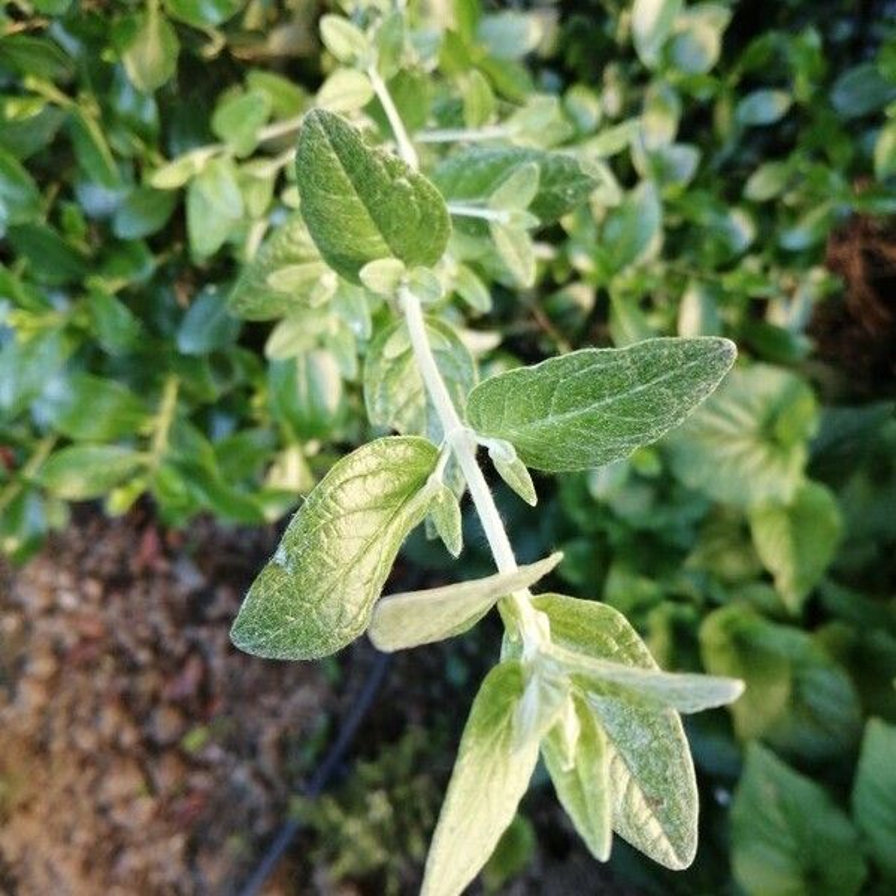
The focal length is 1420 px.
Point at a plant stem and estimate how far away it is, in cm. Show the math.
Location: (453, 420)
Endpoints: (372, 70), (524, 648)
Span in pixels = √((524 − 372)² + (648 − 70)²) = 598 px
Real span ≈ 10.9 cm
Depth = focal length × real span / span in pixels = 1420 × 10.9 / 598 = 25.9 cm
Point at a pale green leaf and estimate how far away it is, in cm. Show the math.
Location: (635, 738)
Endpoints: (581, 601), (686, 866)
Span in pixels = √((686 − 581)² + (866 − 601)²) = 285 px
Real span ≈ 5.1 cm
Depth = focal length × real span / span in pixels = 1420 × 5.1 / 285 = 25.4 cm
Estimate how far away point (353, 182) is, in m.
0.263
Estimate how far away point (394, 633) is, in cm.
22.3
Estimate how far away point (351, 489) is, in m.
0.249
